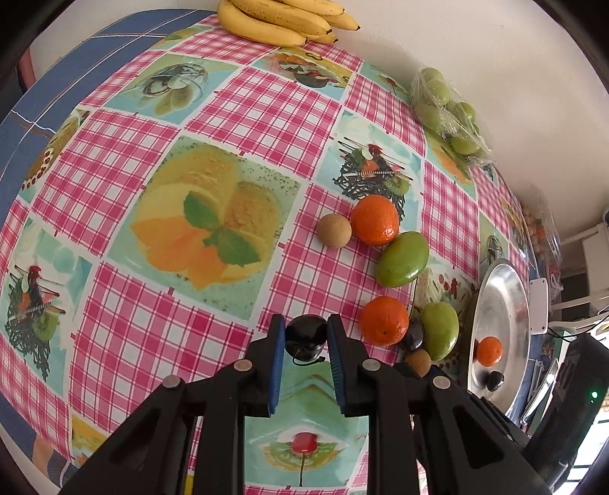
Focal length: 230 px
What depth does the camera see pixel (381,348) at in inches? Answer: 6.9 in.
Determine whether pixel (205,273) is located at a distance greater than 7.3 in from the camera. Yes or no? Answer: No.
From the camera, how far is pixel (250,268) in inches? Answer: 6.1 in.
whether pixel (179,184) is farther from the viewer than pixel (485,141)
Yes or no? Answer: No.
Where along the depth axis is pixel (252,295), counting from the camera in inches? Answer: 6.0 in.
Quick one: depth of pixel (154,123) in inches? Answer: 5.9 in.
